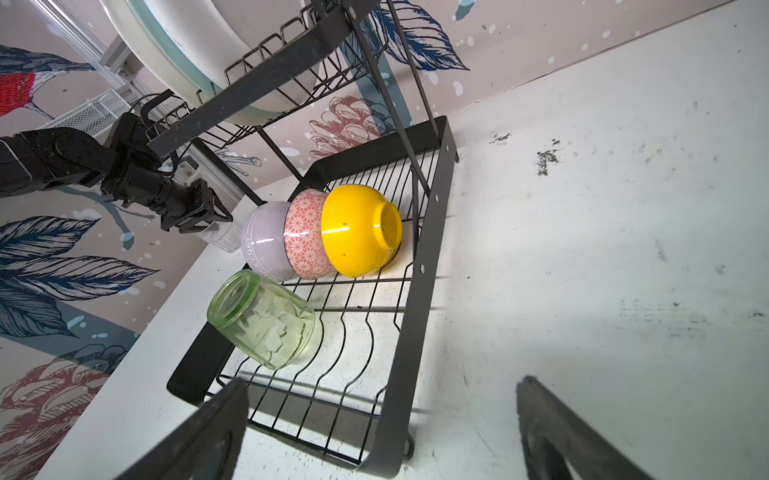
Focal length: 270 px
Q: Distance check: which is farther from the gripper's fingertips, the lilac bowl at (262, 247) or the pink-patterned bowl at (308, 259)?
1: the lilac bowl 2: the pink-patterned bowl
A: 1
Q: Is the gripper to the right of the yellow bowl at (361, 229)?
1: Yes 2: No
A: 1
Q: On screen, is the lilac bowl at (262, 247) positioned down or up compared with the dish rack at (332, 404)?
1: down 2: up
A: 2
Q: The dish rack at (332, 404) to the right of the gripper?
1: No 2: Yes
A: 1
